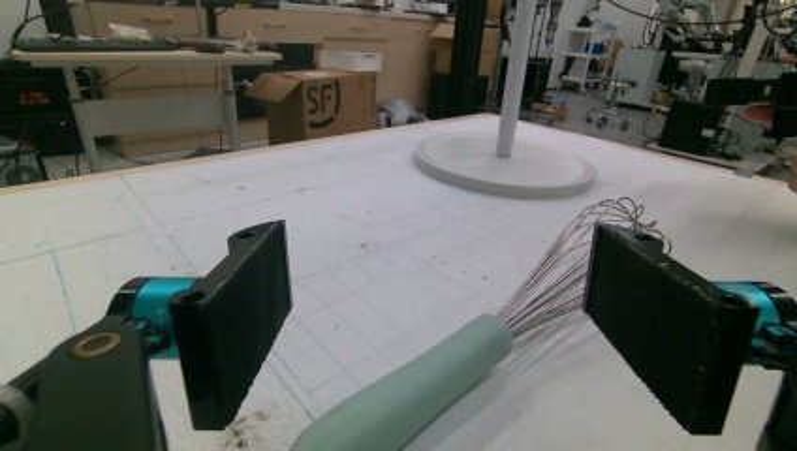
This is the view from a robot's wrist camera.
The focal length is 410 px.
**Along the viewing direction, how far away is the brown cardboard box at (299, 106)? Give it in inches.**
Roughly 71.6 inches.

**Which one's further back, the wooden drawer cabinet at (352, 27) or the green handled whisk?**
Farther: the wooden drawer cabinet

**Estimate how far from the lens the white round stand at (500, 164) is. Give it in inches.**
18.0 inches.

